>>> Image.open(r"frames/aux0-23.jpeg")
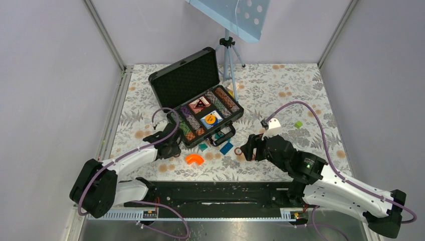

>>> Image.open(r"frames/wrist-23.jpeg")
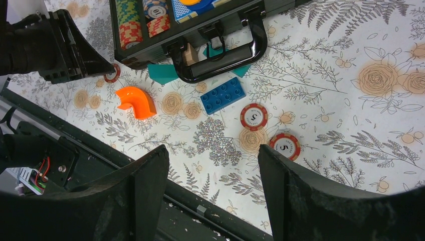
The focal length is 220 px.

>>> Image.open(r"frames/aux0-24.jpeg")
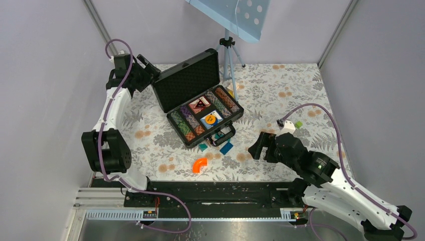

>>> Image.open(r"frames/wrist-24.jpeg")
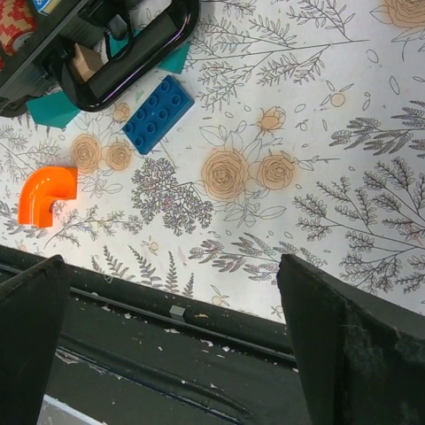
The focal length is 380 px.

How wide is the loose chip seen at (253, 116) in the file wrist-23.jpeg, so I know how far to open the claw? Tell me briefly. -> It's about 3.9cm across.
